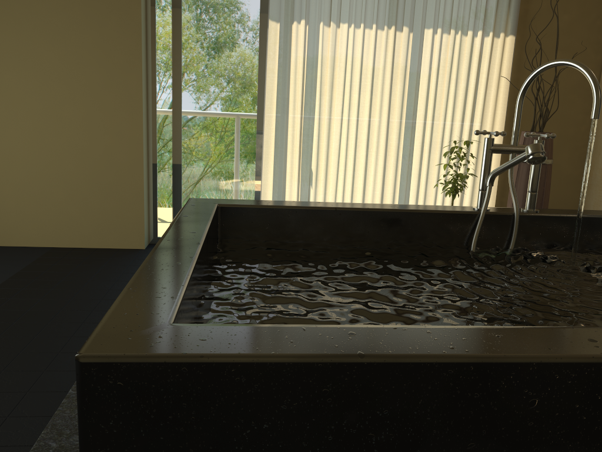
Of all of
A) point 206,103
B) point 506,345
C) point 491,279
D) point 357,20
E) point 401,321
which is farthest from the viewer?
point 206,103

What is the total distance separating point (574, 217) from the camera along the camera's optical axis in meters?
1.65

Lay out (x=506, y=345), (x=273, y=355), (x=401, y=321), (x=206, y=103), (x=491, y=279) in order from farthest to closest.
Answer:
(x=206, y=103)
(x=491, y=279)
(x=401, y=321)
(x=506, y=345)
(x=273, y=355)

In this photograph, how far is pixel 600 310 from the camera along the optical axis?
113 centimetres

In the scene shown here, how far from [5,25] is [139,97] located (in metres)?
0.94

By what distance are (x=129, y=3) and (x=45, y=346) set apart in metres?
2.32

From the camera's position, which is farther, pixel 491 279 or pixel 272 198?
pixel 272 198

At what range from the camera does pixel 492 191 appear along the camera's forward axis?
153 inches

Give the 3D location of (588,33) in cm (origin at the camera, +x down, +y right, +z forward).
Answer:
(-133, 207, 376)

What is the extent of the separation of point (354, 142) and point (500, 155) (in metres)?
1.09

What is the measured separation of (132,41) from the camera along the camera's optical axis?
3495 millimetres

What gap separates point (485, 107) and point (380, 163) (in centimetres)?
85

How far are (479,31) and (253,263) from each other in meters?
3.04

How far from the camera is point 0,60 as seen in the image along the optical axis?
344 centimetres

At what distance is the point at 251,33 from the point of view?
3.71 meters

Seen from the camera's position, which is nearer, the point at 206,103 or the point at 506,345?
the point at 506,345

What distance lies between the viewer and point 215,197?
12.9 feet

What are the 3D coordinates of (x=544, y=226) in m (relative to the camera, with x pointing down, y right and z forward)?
(0.03, 0.77, 1.64)

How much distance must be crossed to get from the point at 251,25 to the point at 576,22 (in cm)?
232

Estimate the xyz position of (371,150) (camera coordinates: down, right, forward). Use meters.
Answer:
(-0.48, 0.50, 3.74)

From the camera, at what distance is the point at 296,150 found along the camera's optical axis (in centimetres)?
370

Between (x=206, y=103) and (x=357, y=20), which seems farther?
(x=206, y=103)

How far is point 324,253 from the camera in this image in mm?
1480
